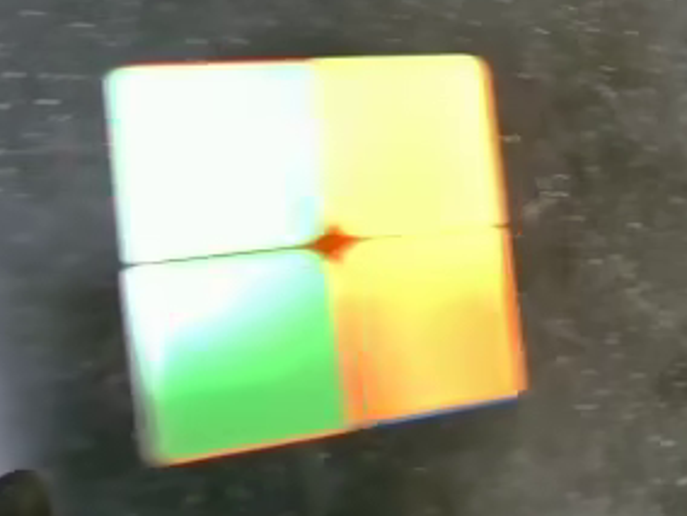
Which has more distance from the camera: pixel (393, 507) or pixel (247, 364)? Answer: pixel (393, 507)
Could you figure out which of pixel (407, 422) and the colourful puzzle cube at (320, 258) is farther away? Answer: pixel (407, 422)
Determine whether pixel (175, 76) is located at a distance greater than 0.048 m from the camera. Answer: yes
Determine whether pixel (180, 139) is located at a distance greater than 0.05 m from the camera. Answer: yes
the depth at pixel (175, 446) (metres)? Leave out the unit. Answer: 0.100
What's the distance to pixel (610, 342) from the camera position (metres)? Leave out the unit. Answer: 0.166
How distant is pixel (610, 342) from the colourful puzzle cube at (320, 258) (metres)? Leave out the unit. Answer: 0.088
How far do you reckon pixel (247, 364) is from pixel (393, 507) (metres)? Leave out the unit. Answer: 0.066
